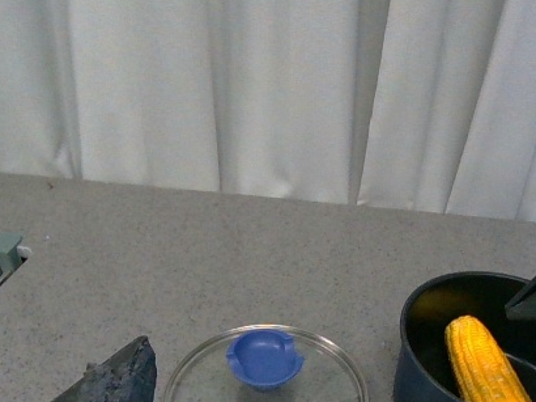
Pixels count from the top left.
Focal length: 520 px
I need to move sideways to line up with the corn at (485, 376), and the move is 12 centimeters right.
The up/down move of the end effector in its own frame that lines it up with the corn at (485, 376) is 21 centimeters down.
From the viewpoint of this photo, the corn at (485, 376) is 40 centimeters away.
